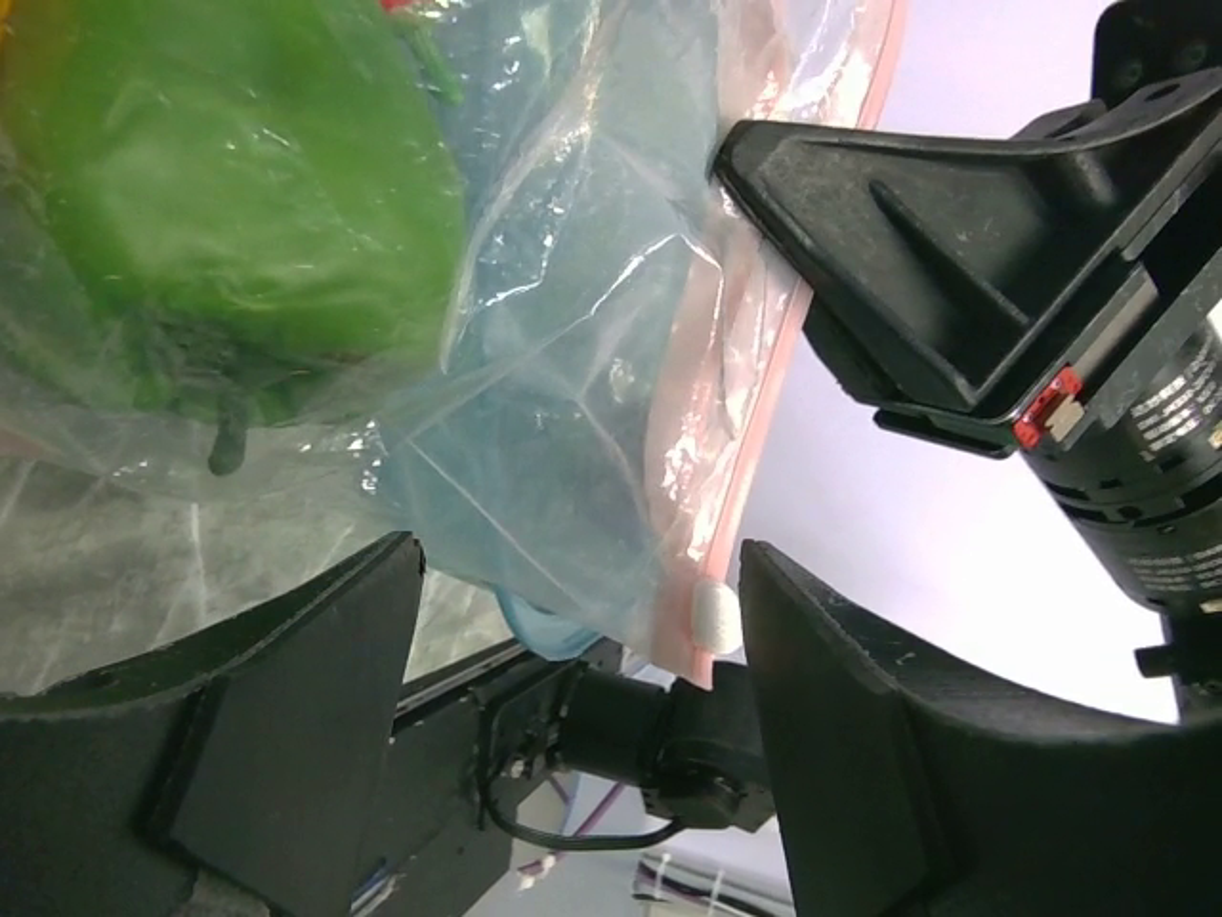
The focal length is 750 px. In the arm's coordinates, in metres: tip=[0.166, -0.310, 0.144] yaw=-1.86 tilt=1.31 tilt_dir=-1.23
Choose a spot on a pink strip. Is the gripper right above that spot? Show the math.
Pink strip: at (764, 383)
Going straight down, the gripper lands at: (117, 484)
Gap right in the picture ≈ 0.036 m
Gap up in the picture ≈ 0.030 m
Picture right, in the arm's axes = (cos(yaw), sin(yaw)) = (cos(-1.86), sin(-1.86)) = (-0.285, -0.958)
Picture up, in the arm's axes = (-sin(yaw), cos(yaw)) = (0.958, -0.285)
Move = gap right * picture right + gap up * picture up = 0.036 * (-0.285, -0.958) + 0.030 * (0.958, -0.285) = (0.018, -0.043) m
New position = tip + move = (0.166, -0.310) + (0.018, -0.043) = (0.184, -0.353) m
Distance to move = sqrt(0.018^2 + (-0.043)^2) = 0.047 m
Lined up (within 0.02 m)? 0.047 >= 0.02, so no
